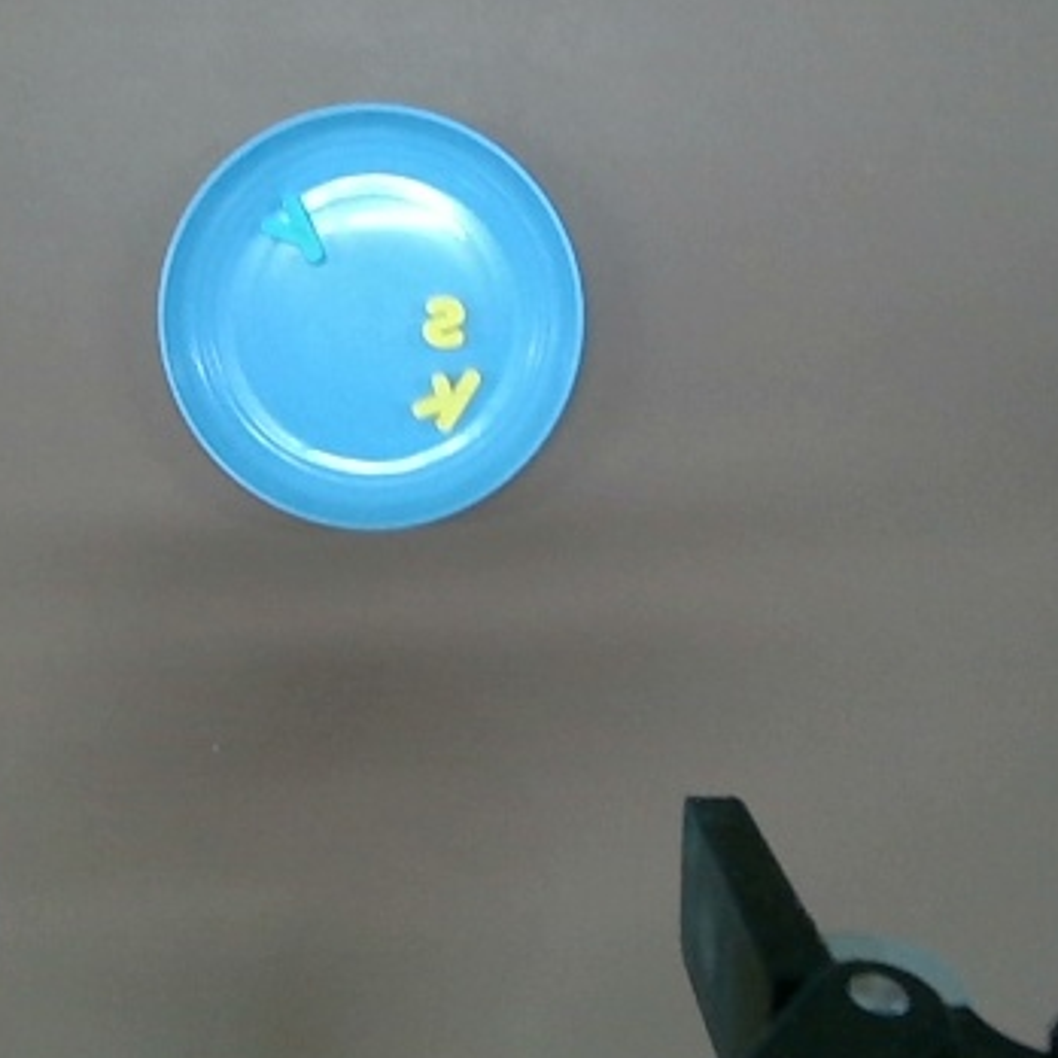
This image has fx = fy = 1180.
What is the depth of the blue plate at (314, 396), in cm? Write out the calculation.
True size ~ 19.9 cm
Edges: (372, 104), (372, 530)
Apparent size = 530 - 104 = 426 px
Depth = focal length * true size / apparent size = 1180 * 19.9 / 426 = 55.1 cm
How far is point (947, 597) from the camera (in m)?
0.585
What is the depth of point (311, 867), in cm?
59.8
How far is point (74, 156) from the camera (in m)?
0.562
